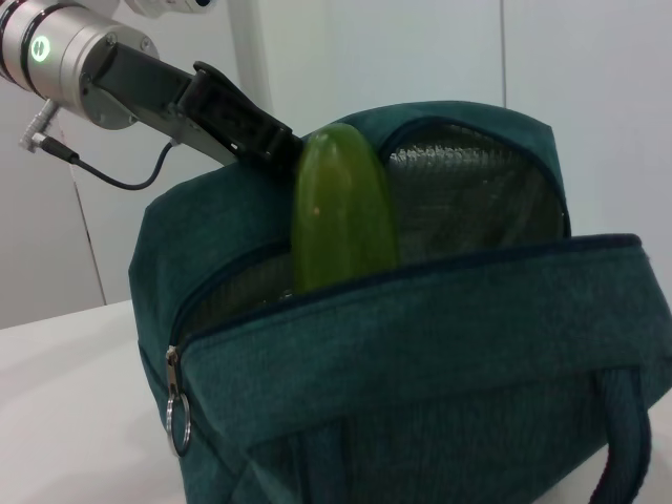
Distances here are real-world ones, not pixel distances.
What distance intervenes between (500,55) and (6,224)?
1.177 metres

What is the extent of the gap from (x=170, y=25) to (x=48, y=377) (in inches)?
33.71

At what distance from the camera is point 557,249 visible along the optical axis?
9.02 inches

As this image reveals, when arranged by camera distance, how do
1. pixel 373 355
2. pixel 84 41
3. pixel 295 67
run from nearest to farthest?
1. pixel 373 355
2. pixel 84 41
3. pixel 295 67

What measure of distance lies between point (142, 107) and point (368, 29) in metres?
0.531

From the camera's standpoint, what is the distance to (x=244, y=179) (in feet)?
0.940

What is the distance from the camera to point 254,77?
1277 mm

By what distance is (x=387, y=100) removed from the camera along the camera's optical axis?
31.46 inches

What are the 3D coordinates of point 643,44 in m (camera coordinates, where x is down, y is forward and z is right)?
(-0.145, 0.443, 0.207)

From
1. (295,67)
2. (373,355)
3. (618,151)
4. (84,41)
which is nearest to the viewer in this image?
(373,355)

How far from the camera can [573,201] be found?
1.809 ft

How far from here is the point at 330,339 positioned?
0.221 meters

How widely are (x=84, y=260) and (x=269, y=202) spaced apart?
49.93 inches

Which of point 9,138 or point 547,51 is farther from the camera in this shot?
point 9,138

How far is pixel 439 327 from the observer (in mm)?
223

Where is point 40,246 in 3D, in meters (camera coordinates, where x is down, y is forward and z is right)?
(-0.017, 1.400, -0.660)

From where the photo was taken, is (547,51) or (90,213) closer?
(547,51)

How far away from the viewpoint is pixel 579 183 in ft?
1.762

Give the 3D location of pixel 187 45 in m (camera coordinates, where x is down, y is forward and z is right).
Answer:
(-0.408, 1.254, -0.305)

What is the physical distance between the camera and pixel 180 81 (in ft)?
1.006

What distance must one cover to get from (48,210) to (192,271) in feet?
4.085

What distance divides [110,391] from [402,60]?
0.474 meters

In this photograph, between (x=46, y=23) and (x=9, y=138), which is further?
(x=9, y=138)
